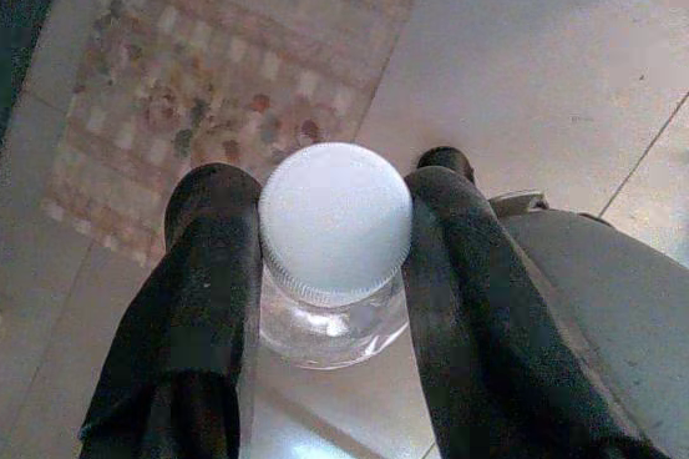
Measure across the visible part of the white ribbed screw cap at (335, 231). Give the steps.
Real size ≈ 2.9 cm
Edges: (335, 144), (335, 304)
Size in pixels = 304 − 144 = 160 px
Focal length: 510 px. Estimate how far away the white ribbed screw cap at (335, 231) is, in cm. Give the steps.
Depth = focal length × real size / size in pixels = 510 × 2.9 / 160 = 9.2 cm
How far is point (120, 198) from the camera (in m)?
0.750
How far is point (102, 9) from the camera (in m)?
0.702
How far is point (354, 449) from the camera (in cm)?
74.7
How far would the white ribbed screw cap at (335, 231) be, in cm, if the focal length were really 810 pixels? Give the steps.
Depth = focal length × real size / size in pixels = 810 × 2.9 / 160 = 14.7 cm
